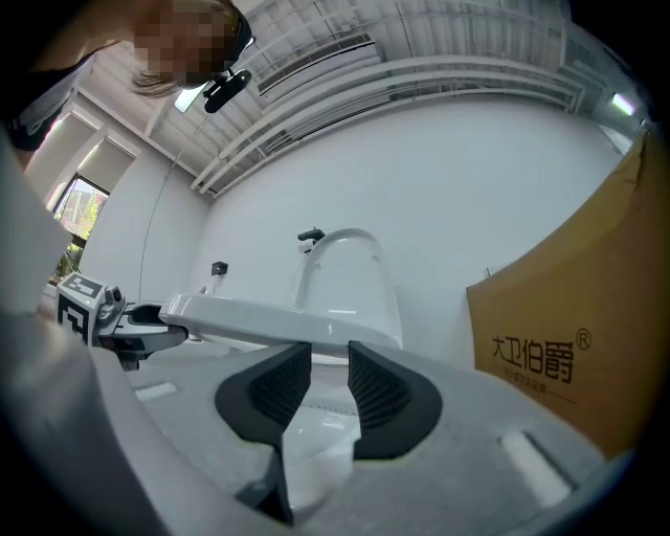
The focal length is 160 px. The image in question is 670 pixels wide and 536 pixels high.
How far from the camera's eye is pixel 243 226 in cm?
152.1

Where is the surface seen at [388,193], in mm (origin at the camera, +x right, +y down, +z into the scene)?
(356, -476, 937)

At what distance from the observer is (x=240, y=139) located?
1.394 meters

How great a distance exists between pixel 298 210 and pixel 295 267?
1.601ft

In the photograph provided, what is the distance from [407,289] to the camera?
727 mm

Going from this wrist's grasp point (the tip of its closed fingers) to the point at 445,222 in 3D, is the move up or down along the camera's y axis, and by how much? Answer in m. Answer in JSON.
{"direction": "up", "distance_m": 0.295}

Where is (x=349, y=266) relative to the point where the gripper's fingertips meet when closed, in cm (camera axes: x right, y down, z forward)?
(7.2, -5.6, 55.4)

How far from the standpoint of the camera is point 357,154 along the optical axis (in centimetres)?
117.9

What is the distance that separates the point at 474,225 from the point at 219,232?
8.128ft

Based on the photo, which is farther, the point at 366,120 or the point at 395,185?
the point at 366,120

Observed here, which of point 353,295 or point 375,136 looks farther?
point 375,136

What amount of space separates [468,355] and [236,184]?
10.087ft

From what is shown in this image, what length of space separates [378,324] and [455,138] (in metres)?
1.480

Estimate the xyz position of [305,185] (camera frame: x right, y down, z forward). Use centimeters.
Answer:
(-25.0, -71.9, 130.3)

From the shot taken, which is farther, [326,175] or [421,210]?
[326,175]

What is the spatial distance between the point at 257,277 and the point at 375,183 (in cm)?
112.1

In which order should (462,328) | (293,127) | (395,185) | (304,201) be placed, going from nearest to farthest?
(462,328)
(395,185)
(304,201)
(293,127)

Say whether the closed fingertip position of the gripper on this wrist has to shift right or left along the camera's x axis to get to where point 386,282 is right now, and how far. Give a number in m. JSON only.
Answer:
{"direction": "right", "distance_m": 0.197}

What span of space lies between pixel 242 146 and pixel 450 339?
8.718 feet

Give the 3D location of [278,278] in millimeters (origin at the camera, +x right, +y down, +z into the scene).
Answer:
(-381, 83, 1078)

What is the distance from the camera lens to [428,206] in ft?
2.633

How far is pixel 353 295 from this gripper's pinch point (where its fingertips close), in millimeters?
493

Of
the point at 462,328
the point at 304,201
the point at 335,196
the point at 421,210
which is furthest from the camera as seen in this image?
the point at 304,201

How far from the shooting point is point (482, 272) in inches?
23.43

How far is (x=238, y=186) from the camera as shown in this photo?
1.996 metres

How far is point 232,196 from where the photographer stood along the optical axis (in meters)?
1.956

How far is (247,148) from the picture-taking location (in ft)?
4.978
